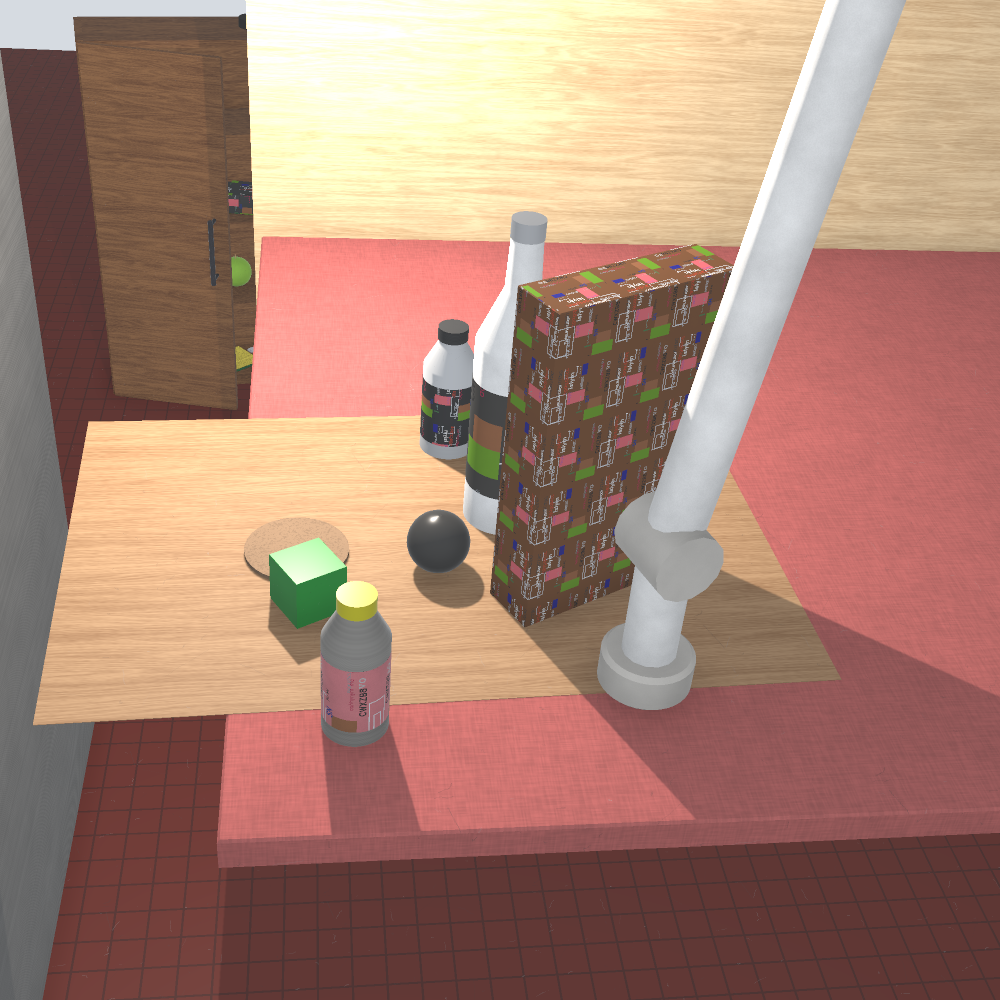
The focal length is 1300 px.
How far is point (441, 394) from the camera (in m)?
1.28
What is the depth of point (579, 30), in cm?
162.8
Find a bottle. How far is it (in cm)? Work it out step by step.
Position in the image: (447, 392)
Opposite edges: (441, 458), (451, 319)
Apparent span = √((451 − 441)² + (458 − 319)²) = 139 px
Real span ≈ 14.4 cm
Depth = focal length × real span ÷ apparent span = 1300 × 14.4 ÷ 139 = 134.7 cm
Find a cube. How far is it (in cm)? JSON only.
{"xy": [306, 581], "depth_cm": 107.1}
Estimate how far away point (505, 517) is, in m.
1.09
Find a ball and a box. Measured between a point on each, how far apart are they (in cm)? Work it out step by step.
Ball: at (438, 541), depth ≈ 113.3 cm
Box: at (593, 418), depth ≈ 102.7 cm
Difference in the image plane ≈ 16.2 cm
Depth difference = 113.3 − 102.7 = 10.6 cm
Total distance = √(difference in the image plane² + depth difference²) = √(16.2² + 10.6²) = 19.4 cm
